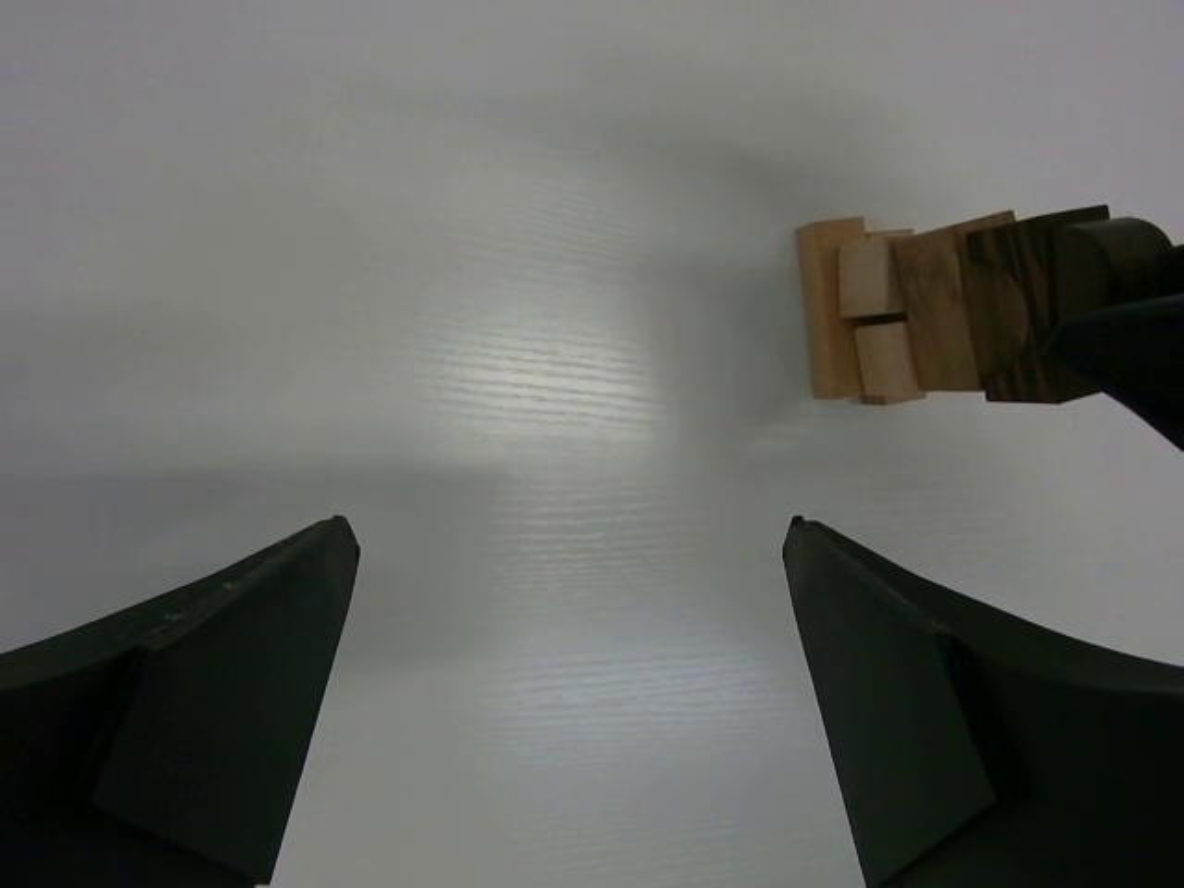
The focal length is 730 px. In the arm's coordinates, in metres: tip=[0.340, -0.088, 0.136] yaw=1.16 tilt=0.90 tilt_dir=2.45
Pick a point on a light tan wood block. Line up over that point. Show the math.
Light tan wood block: pixel (827, 332)
Going straight down, the gripper lands at: (465, 489)
Error right in the image ≈ 0.150 m
Error up in the image ≈ 0.062 m
Image right, in the arm's axes = (cos(yaw), sin(yaw)) = (cos(1.16), sin(1.16)) = (0.399, 0.917)
Image up, in the arm's axes = (-sin(yaw), cos(yaw)) = (-0.917, 0.399)
Move = error right * image right + error up * image up = 0.150 * (0.399, 0.917) + 0.062 * (-0.917, 0.399) = (0.003, 0.162) m
Target = tip + move = (0.340, -0.088) + (0.003, 0.162) = (0.343, 0.074) m
Distance to move = sqrt(0.003^2 + 0.162^2) = 0.162 m
Lined up to begin with (within 0.02 m)? 0.162 >= 0.02, so no
